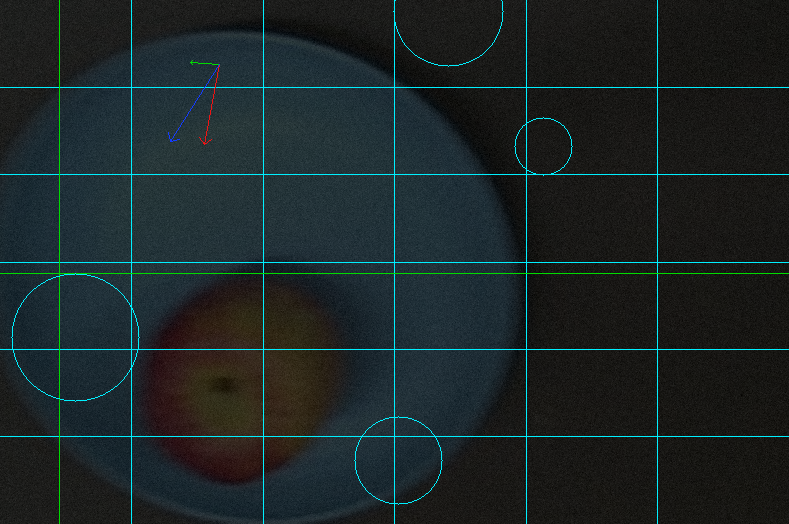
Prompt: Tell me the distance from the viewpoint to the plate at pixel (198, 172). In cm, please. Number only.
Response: 47.8

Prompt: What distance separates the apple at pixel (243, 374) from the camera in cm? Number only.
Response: 43.5

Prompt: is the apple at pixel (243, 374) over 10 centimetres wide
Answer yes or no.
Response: no

